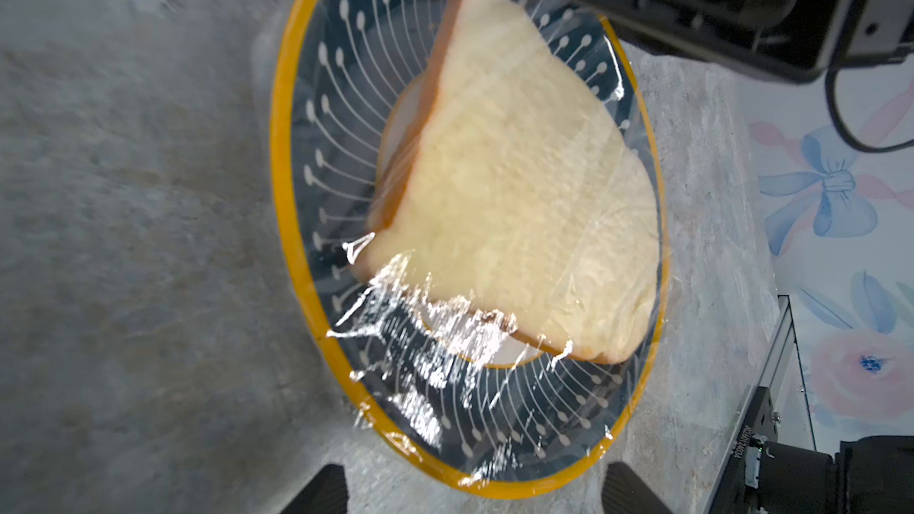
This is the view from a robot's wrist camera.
Operator: For horizontal centring in the photo, must the plate @ x=276, y=152 travel left or right?
Robot: right
Operator: to avoid bumping into the bread, should the gripper go left or right?
Robot: left
Operator: Along the image's horizontal axis, which side of the jaws does the plastic wrap @ x=415, y=332 fall on?
Robot: left
Operator: Vertically in the image, from the plate @ x=276, y=152 to the plastic wrap @ x=415, y=332: up or down?
Robot: down
Operator: To place the bread at the plastic wrap @ x=415, y=332, would a person move it down or up in the picture?
Robot: down
